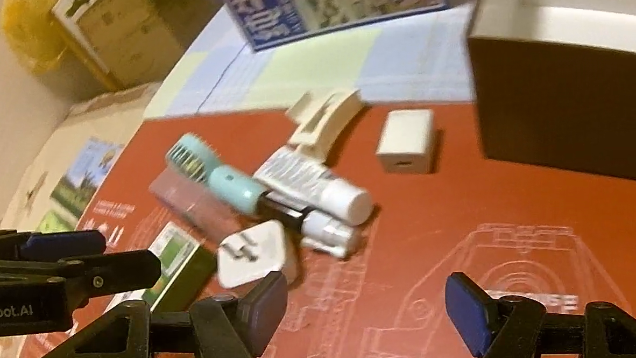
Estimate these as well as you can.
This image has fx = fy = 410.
Which do you think is wider in real life, the small white bottle at column 288, row 172 or the white cap at column 345, row 201?
A: the white cap B: the small white bottle

B

Work out the camera-relative left/right, up/down and forward/back move that takes the small white bottle at column 288, row 172 to the spot where the white cap at column 345, row 201 is.
A: 57 mm left, then 24 mm up, then 68 mm back B: 57 mm right, then 24 mm down, then 68 mm back C: 57 mm left, then 24 mm down, then 68 mm back D: 57 mm right, then 24 mm up, then 68 mm back

B

